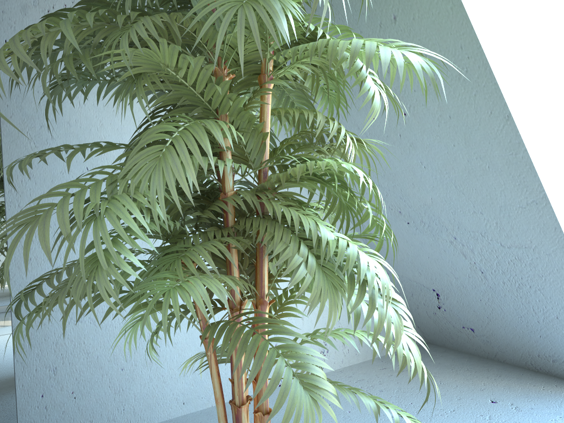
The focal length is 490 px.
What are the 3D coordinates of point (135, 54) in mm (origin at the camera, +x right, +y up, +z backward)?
(-248, 267, -828)

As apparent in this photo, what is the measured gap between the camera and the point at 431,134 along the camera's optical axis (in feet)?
6.18

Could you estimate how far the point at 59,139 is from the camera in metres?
1.87

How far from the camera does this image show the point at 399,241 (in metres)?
2.51

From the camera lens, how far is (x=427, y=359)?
271cm

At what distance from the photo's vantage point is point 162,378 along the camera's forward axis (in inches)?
82.1

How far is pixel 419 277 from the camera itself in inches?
102

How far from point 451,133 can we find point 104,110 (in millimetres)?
1357

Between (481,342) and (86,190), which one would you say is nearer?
(86,190)

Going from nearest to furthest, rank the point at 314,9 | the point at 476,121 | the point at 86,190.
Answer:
the point at 314,9 < the point at 86,190 < the point at 476,121

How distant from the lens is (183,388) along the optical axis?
7.02 ft

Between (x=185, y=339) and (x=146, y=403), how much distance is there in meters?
0.30

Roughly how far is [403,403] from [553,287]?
0.80 meters

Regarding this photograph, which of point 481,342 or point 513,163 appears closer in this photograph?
point 513,163

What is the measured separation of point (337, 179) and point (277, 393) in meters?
1.57

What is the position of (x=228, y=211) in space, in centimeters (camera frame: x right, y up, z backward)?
(-11, 0, -101)

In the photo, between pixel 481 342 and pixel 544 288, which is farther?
pixel 481 342

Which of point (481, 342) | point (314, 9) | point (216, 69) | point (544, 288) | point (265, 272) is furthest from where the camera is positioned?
point (481, 342)

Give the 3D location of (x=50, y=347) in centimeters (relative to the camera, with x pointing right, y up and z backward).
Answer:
(-87, -51, -184)

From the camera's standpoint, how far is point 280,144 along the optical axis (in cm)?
120

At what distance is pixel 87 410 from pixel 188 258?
1.40m

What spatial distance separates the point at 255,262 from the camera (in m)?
1.13

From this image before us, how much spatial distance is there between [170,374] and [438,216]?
1.36 metres
